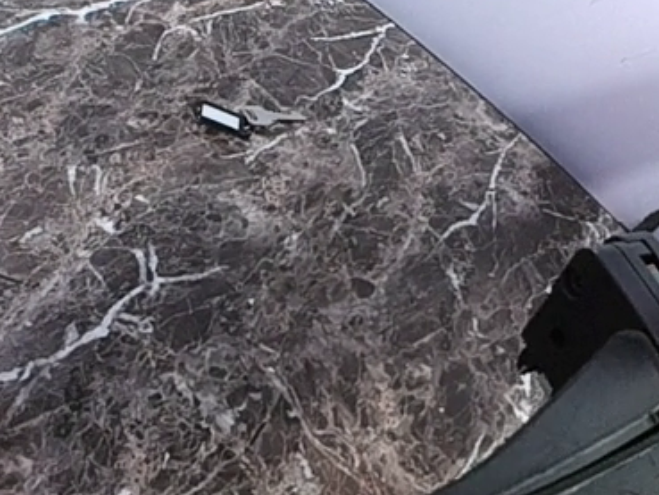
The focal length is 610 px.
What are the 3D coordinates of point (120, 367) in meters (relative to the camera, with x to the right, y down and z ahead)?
(-0.112, 0.062, 0.312)

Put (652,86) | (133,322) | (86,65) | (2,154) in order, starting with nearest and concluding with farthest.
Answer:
(133,322)
(2,154)
(86,65)
(652,86)

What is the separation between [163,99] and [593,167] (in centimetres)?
45.9

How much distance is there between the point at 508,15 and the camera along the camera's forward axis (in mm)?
605

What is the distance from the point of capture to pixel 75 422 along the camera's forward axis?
0.935 ft

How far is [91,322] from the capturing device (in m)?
0.319

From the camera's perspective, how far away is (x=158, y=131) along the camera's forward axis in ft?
1.343

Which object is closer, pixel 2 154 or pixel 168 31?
pixel 2 154

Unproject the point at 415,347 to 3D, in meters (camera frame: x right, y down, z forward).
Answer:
(0.055, 0.065, 0.391)

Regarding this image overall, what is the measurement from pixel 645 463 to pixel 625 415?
11 millimetres

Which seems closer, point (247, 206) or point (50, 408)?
point (50, 408)

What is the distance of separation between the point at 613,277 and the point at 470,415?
0.270m

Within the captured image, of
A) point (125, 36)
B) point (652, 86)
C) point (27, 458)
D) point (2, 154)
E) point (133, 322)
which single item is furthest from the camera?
point (652, 86)

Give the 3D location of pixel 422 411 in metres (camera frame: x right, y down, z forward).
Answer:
(0.057, 0.101, 0.366)

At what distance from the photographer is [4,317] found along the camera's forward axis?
0.299 meters

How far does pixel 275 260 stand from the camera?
0.389 metres

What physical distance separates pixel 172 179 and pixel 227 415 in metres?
0.160

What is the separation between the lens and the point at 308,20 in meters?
0.551

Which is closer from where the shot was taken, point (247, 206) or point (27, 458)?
point (27, 458)

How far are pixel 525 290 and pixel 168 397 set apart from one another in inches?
11.30

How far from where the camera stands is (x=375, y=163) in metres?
0.474

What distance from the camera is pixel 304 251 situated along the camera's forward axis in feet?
1.316

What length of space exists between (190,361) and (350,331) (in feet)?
0.344
